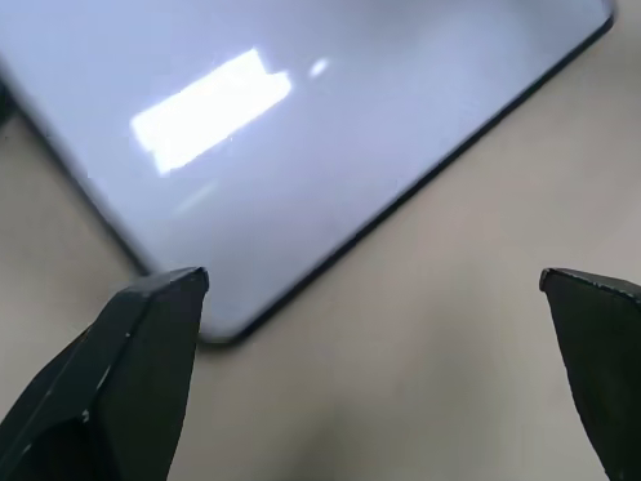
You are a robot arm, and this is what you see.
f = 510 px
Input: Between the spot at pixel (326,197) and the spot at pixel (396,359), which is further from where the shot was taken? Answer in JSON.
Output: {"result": "spot at pixel (326,197)"}
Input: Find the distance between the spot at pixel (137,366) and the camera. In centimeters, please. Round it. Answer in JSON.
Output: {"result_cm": 7}
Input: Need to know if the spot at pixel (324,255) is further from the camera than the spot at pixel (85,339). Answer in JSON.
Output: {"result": true}
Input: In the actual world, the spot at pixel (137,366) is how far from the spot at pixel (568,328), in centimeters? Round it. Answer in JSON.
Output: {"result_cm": 8}
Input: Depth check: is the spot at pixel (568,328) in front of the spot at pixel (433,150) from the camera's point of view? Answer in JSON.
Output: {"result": true}
